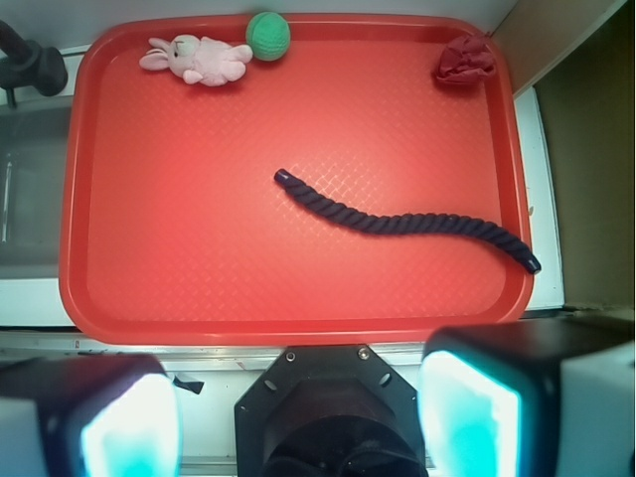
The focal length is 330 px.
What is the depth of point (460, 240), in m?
0.296
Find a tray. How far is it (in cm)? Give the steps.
Position in the image: (200, 229)
Edge pixels: (66, 179), (523, 179)
Size in the image = 523 - 66 = 457 px
Real size ≈ 41.0 cm
Distance = focal length * real size / size in the image = 330 * 41.0 / 457 = 29.6 cm
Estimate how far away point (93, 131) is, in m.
0.292
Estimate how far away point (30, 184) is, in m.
0.299
